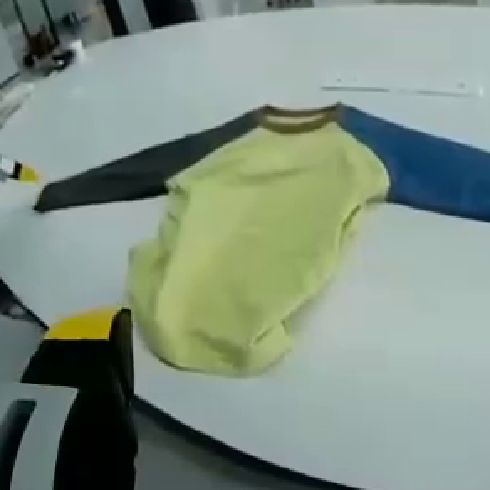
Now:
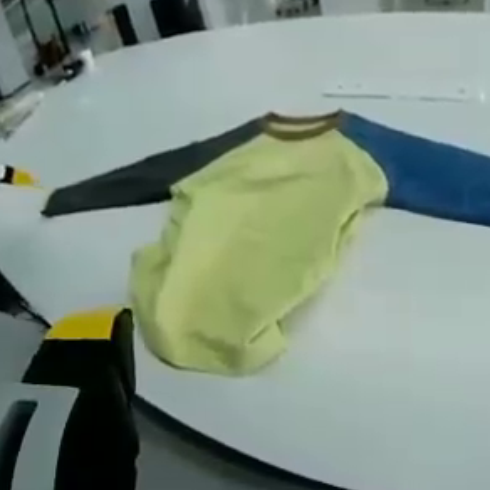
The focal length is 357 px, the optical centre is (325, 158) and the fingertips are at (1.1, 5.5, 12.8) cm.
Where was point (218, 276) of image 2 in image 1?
[219, 273]
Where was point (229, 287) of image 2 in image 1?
[230, 285]
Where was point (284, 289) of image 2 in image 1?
[288, 287]
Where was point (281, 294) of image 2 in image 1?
[285, 292]
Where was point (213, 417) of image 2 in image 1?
[216, 417]
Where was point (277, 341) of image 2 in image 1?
[282, 340]
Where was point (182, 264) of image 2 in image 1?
[181, 261]
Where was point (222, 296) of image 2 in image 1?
[224, 294]
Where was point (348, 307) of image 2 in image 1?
[351, 304]
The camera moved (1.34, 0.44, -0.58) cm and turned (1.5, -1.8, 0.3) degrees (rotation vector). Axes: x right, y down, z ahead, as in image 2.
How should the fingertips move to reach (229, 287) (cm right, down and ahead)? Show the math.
In image 1: (230, 285)
Lens distortion: too large to triangulate
Depth by eye ~ 33.1 cm
Right of the camera ~ -9.7 cm
Down from the camera ~ 13.0 cm
Offset = (right, down, depth) - fingertips = (-9.7, 13.0, 33.1) - (1.1, 5.5, 12.8) = (-10.8, 7.5, 20.3) cm
Between the fingers? no
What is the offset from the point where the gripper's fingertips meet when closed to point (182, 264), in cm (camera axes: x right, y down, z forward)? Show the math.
In image 1: (181, 261)
Lens distortion: too large to triangulate
Depth by eye ~ 33.7 cm
Right of the camera ~ -14.9 cm
Down from the camera ~ 11.0 cm
Offset = (right, down, depth) - fingertips = (-14.9, 11.0, 33.7) - (1.1, 5.5, 12.8) = (-16.0, 5.5, 20.9) cm
Between the fingers? no
